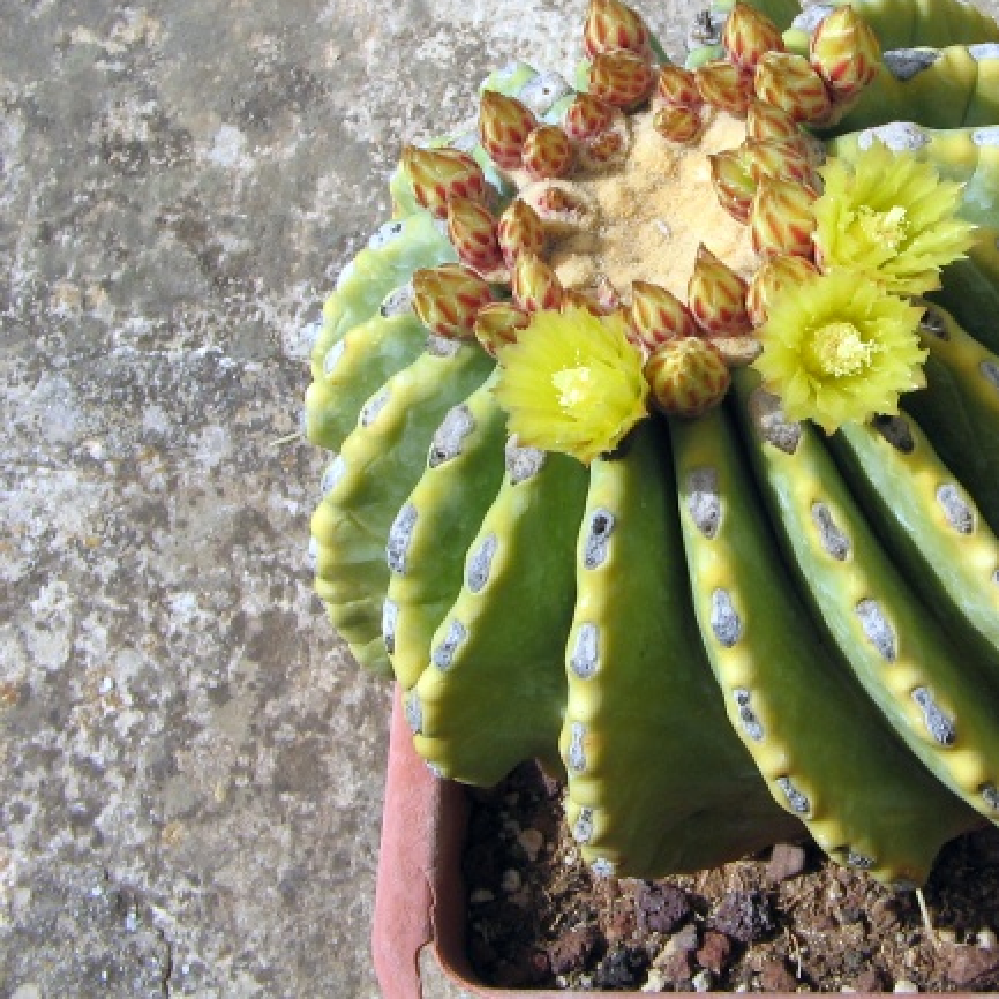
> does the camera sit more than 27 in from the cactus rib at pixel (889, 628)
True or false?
false
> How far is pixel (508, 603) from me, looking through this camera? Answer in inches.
21.7 in
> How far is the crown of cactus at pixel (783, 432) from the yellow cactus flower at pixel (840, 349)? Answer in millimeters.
30 mm
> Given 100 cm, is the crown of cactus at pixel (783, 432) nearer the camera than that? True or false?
true
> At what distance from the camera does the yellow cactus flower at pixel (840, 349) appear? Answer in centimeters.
51.5 cm
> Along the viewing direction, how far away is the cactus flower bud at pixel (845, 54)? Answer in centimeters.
56.6 cm
